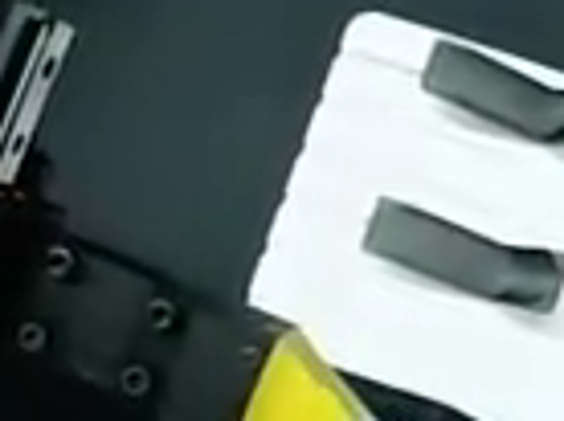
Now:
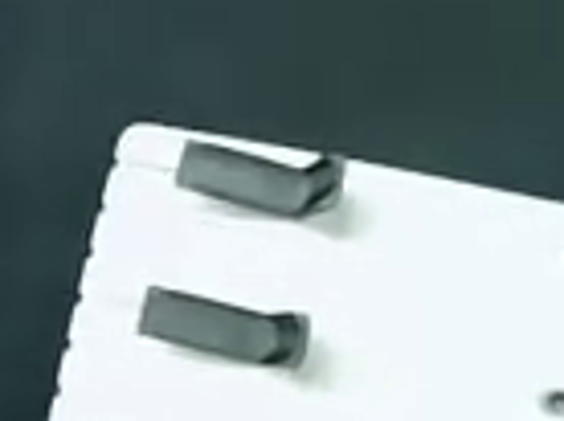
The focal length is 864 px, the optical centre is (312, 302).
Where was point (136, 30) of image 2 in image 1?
out of view
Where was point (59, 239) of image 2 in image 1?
[271, 129]
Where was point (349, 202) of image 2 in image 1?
out of view
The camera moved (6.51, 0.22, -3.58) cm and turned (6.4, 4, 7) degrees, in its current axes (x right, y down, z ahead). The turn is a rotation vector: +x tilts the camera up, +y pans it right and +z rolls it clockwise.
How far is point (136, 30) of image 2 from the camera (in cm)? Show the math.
In image 1: out of view, so can't triangulate
Depth ≈ 38.2 cm
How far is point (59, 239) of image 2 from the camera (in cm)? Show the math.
In image 1: (271, 129)
Lens distortion: too large to triangulate
Depth ≈ 37.1 cm
